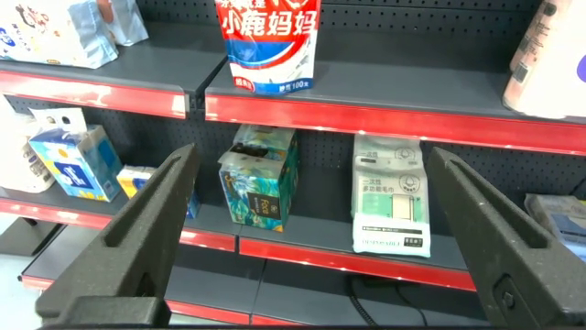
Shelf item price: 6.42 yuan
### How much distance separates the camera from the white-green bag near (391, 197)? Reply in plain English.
Looking through the camera, the white-green bag near (391, 197) is about 27.8 inches away.

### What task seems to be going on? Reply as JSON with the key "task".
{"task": "picking or placing goods on store shelves"}

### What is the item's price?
6.42 yuan

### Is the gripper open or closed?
It is open

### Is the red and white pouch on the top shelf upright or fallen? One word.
Upright

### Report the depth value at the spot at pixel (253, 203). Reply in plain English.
The spot at pixel (253, 203) is at a depth of 26.4 inches.

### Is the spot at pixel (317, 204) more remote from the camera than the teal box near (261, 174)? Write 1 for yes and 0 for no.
1

